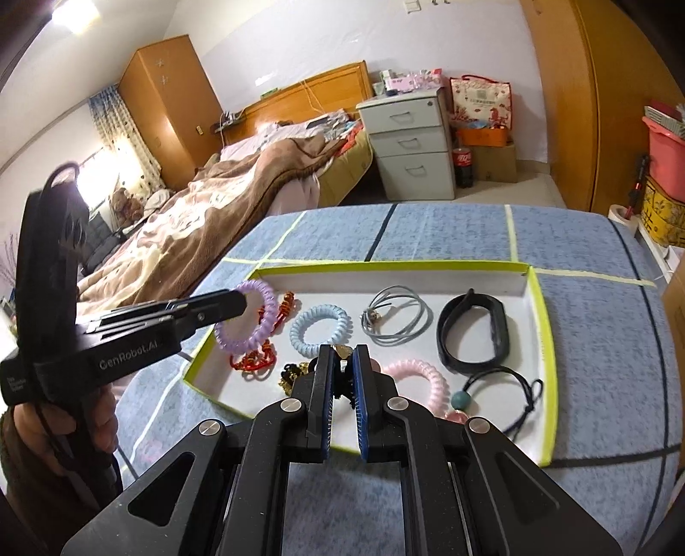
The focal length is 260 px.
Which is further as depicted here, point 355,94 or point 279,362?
point 355,94

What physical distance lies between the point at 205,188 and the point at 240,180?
0.370 meters

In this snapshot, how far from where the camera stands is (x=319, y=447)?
2.39 inches

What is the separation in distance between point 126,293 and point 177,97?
1.979 meters

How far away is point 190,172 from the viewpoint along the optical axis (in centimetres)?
191.1

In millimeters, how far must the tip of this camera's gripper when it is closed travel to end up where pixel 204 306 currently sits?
91

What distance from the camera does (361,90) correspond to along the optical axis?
4.183ft

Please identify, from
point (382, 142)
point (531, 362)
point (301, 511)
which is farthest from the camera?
point (382, 142)

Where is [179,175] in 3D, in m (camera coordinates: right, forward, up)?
(-1.527, 1.997, 1.066)

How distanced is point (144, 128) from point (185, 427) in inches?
111.27

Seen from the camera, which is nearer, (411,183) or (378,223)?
(378,223)

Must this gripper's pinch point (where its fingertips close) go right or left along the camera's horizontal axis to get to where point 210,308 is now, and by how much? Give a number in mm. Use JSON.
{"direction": "left", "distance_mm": 82}

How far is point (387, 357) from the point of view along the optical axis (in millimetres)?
193

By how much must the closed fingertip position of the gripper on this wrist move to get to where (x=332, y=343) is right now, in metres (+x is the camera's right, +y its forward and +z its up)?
(-0.008, 0.083, -0.009)

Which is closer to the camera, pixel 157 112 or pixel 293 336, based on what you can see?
pixel 293 336

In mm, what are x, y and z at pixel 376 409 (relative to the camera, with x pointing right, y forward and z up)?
(11, 72, -37)

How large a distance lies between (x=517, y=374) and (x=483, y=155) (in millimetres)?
1454

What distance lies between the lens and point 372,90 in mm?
1275

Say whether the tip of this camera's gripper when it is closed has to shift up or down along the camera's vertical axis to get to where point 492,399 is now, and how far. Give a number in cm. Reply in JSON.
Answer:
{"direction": "down", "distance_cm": 3.7}

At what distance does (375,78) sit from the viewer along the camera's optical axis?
4.089ft

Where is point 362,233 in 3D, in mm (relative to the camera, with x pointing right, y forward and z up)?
(28, 324, 67)

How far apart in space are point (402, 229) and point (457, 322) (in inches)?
5.81

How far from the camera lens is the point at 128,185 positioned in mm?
1822

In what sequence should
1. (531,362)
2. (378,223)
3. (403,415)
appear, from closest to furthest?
(403,415) → (531,362) → (378,223)

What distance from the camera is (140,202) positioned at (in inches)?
76.66

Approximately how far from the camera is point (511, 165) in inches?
44.18

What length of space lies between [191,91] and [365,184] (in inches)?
72.66
